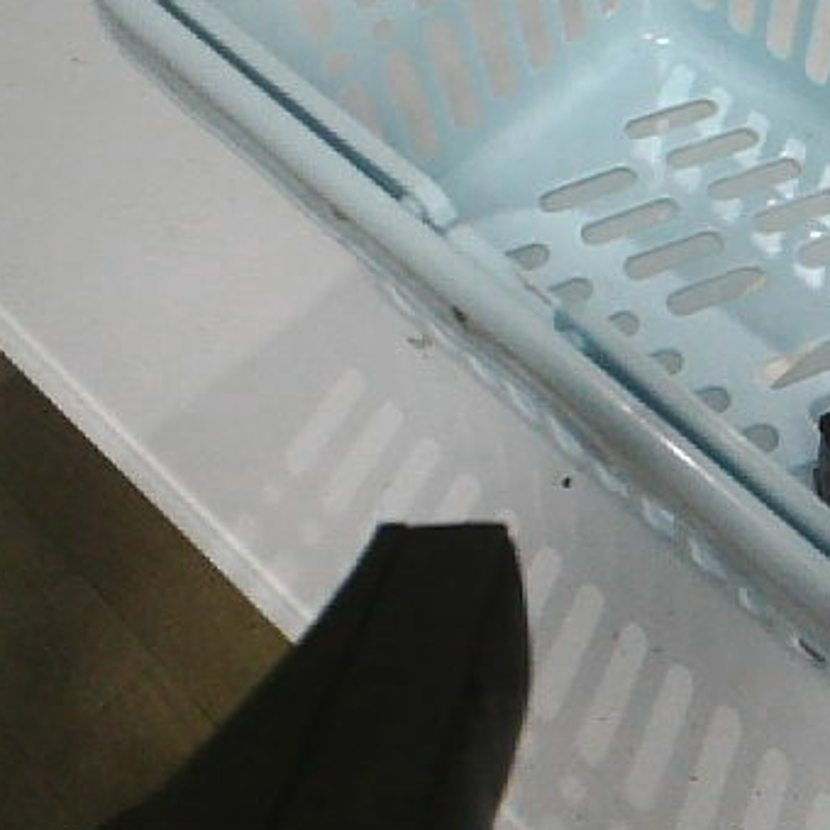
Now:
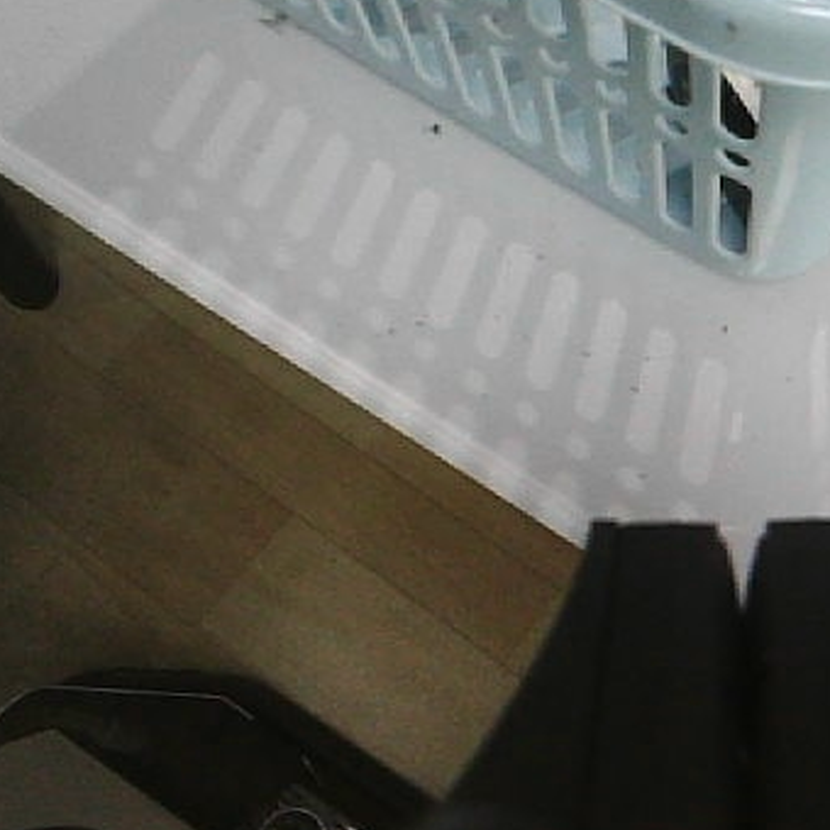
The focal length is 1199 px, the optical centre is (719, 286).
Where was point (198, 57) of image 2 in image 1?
[342, 372]
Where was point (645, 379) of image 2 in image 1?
[753, 814]
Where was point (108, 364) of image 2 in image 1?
hidden
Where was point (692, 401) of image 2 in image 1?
out of view
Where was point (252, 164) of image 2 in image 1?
[377, 501]
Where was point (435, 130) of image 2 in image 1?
[566, 483]
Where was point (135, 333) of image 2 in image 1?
hidden
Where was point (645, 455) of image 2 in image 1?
out of view
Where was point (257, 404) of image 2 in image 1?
hidden
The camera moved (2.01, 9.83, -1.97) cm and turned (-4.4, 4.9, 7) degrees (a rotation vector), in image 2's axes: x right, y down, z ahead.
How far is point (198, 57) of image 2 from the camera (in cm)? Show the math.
Same point in image 1: (342, 372)
Lens distortion: small
Without the rotation = (342, 372) rotated by (4.4, -4.9, -7) degrees = (236, 334)
Disparity in y = 334 - 57 = 277 px
Pixels from centre = 334 - 286 = 48 px
Depth = (focal length * move down - pixels from centre * move ahead) / disparity = (1199 * 9.83 - 48 * (-1.97)) / 277 = (11786.17 - (-94.56)) / 277 = 11880.73 / 277 = 42.9 cm
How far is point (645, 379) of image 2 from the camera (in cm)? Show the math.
Same point in image 1: (753, 814)
Lens distortion: small
Without the rotation = (753, 814) rotated by (4.4, -4.9, -7) degrees = (708, 706)
Disparity in y = 706 - 379 = 327 px
Pixels from centre = 706 - 286 = 420 px
Depth = (focal length * move down - pixels from centre * move ahead) / disparity = (1199 * 9.83 - 420 * (-1.97)) / 327 = (11786.17 - (-827.4)) / 327 = 12613.57 / 327 = 38.6 cm
